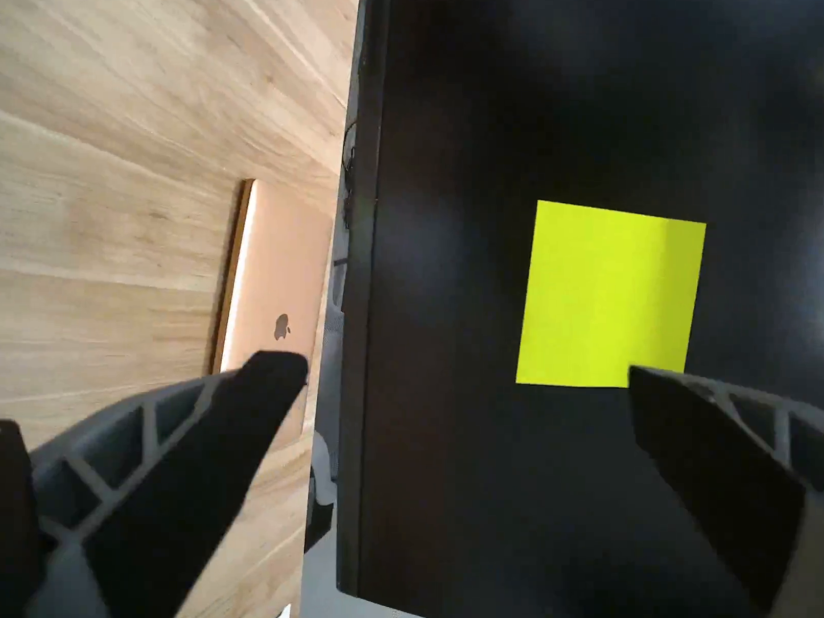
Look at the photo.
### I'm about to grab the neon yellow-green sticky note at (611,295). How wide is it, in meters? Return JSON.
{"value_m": 0.07}

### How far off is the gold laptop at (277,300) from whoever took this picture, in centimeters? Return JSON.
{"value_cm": 56}

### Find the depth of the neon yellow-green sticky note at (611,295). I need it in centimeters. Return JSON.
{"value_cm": 21}

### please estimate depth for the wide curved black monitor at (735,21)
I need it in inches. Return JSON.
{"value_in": 8}

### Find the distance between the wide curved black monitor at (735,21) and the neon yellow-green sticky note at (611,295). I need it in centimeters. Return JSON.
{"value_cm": 13}

